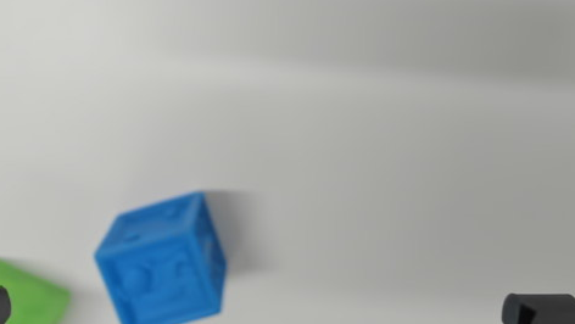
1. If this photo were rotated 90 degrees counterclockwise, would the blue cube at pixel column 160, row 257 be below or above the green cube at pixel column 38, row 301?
above
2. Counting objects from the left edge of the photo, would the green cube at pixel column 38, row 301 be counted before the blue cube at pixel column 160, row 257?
yes
